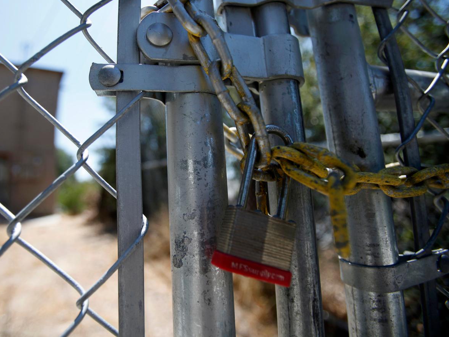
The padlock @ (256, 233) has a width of 40 mm.
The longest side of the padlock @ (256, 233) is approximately 81 mm.
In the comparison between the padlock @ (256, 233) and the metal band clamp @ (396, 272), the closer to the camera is the padlock.
